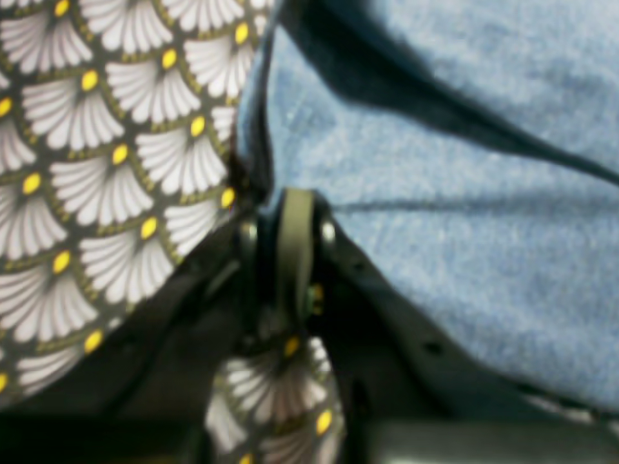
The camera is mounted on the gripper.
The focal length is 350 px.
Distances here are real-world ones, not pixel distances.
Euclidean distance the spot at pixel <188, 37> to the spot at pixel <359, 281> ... 10.7 cm
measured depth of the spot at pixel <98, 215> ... 10.7 cm
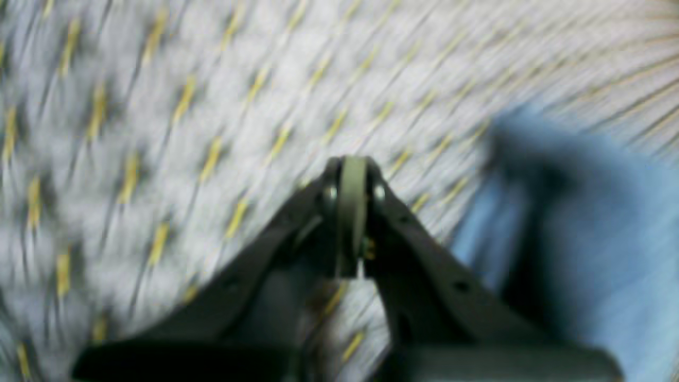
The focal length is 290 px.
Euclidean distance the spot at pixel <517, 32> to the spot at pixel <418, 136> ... 11.6 cm
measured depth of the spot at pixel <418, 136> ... 16.4 cm
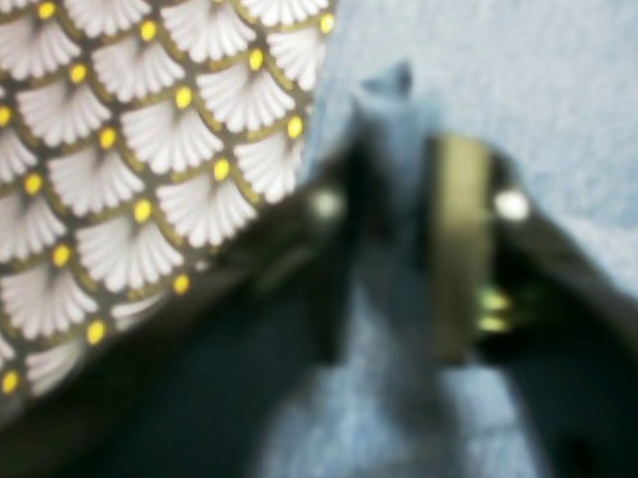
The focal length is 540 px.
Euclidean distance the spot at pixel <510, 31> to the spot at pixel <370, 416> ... 13.9 cm
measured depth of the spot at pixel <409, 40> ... 18.8 cm
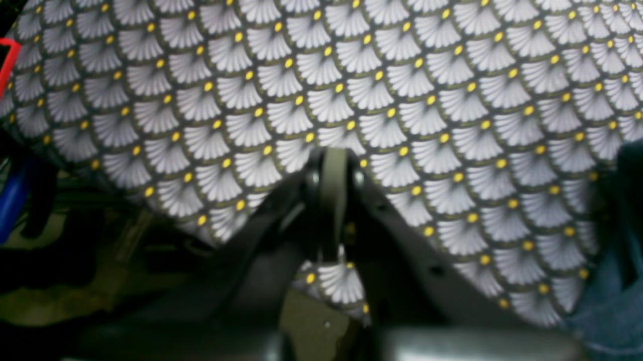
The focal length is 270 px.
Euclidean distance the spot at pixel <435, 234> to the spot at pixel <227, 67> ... 17.6 cm
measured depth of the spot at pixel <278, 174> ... 17.6 cm
